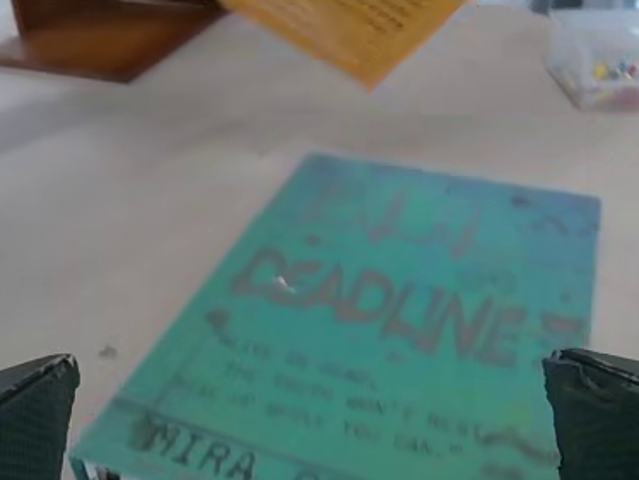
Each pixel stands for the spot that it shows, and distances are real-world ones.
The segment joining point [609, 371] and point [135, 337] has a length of 25.7 cm.
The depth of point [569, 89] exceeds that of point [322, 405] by 28.2 cm.
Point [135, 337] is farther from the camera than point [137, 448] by 8.7 cm.
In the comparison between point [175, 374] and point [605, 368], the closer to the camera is point [605, 368].
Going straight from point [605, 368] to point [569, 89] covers 47.5 cm.
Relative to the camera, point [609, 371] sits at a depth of 8.7 cm.
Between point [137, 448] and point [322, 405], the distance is 6.7 cm.
